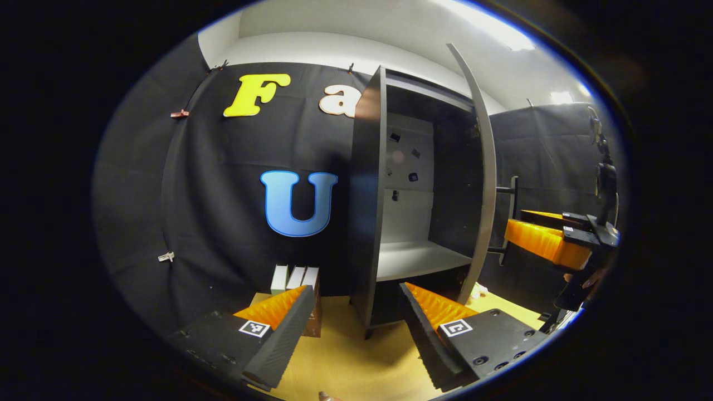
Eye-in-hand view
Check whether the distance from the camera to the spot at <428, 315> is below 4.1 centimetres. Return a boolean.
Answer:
False
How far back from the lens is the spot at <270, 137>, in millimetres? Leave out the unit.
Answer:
676
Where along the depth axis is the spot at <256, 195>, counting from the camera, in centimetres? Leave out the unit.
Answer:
67.0
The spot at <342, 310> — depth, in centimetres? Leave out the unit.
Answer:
61.3
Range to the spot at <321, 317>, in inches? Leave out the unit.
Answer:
21.0
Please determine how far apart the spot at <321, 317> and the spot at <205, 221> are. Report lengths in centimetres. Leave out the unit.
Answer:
66.3
